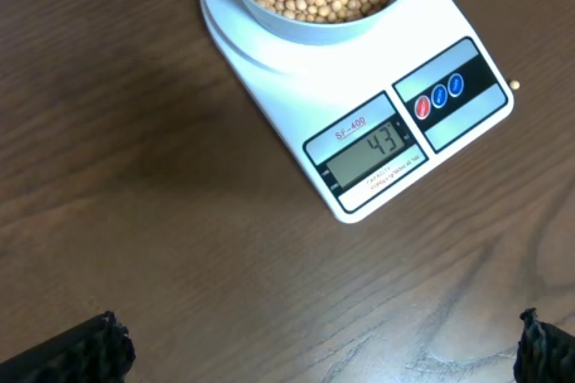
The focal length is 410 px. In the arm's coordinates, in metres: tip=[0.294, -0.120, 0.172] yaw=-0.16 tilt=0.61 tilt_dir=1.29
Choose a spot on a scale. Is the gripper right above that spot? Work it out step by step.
Scale: at (378, 101)
Where the gripper would land: (302, 292)
Error right in the picture ≈ 0.048 m
Error up in the picture ≈ 0.124 m
Picture right, in the arm's axes = (cos(yaw), sin(yaw)) = (cos(-0.16), sin(-0.16)) = (0.987, -0.159)
Picture up, in the arm's axes = (-sin(yaw), cos(yaw)) = (0.159, 0.987)
Move = error right · picture right + error up · picture up = 0.048 · (0.987, -0.159) + 0.124 · (0.159, 0.987) = (0.067, 0.115) m
New position = tip + move = (0.294, -0.120) + (0.067, 0.115) = (0.361, -0.005) m
Length of the move = √(0.067² + 0.115²) = 0.133 m
Lined up (within 0.02 m)? 0.133 ≥ 0.02, so no
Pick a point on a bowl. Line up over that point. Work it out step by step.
Bowl: at (300, 32)
Where the gripper would land: (302, 292)
Error right in the picture ≈ -0.006 m
Error up in the picture ≈ 0.141 m
Picture right, in the arm's axes = (cos(yaw), sin(yaw)) = (cos(-0.16), sin(-0.16)) = (0.987, -0.159)
Picture up, in the arm's axes = (-sin(yaw), cos(yaw)) = (0.159, 0.987)
Move = error right · picture right + error up · picture up = -0.006 · (0.987, -0.159) + 0.141 · (0.159, 0.987) = (0.016, 0.140) m
New position = tip + move = (0.294, -0.120) + (0.016, 0.140) = (0.310, 0.020) m
Length of the move = √(0.016² + 0.140²) = 0.141 m
Already lined up (within 0.02 m)? 0.141 ≥ 0.02, so no
